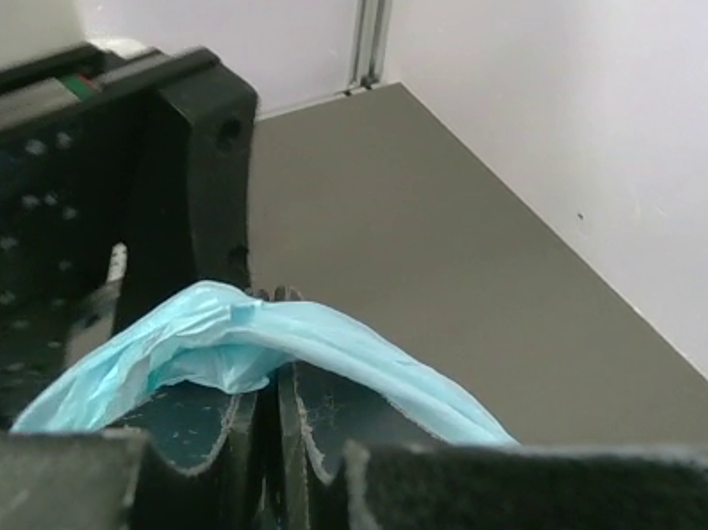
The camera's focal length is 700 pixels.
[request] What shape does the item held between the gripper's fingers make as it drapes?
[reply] It forms an arch, with both ends hanging downward.
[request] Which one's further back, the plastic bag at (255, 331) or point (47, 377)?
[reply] point (47, 377)
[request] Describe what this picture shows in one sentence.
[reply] A dark gripper pinches a thin, crumpled light blue material above a plain grey-brown surface bordered by white walls, with black machinery on the left.
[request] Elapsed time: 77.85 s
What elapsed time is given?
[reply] The elapsed time is 77.85 s.
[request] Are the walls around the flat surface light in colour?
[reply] Yes, the walls are white or close to it.
